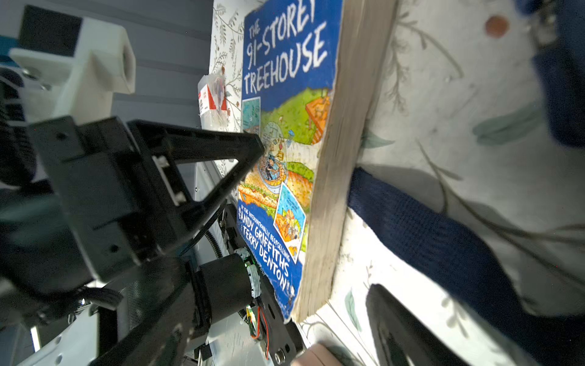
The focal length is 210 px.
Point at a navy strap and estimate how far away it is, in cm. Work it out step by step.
Location: (427, 234)
Opposite edges: (445, 289), (481, 239)
Apparent span = √((481 − 445)² + (289 − 239)²) = 62 px
Physical span ≈ 2.6 cm
Depth = focal length × physical span / apparent span = 210 × 2.6 / 62 = 8.8 cm
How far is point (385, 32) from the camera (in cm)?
10.1
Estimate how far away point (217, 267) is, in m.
0.240
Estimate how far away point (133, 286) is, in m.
0.189
